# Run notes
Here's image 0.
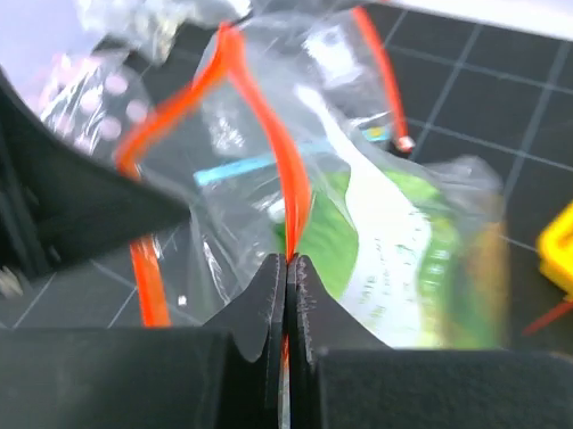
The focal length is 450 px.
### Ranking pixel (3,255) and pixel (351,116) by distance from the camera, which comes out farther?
pixel (351,116)

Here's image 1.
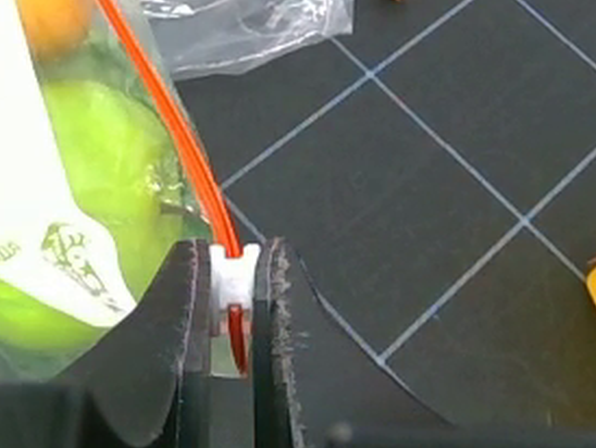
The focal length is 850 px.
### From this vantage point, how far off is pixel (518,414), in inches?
roughly 15.4 inches

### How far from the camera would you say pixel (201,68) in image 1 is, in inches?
roughly 16.2 inches

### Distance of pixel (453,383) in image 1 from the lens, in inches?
roughly 15.4 inches

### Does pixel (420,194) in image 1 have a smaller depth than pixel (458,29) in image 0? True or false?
true

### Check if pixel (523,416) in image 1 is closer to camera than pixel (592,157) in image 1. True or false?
true

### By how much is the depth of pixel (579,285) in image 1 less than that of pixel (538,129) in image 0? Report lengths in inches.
2.9 inches

